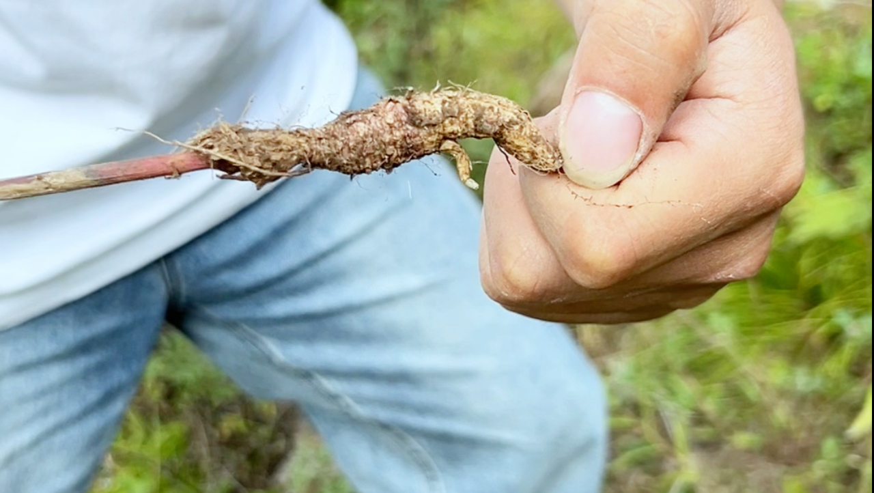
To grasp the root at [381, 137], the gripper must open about 0.6 inches.
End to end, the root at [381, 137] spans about 3.0 inches.
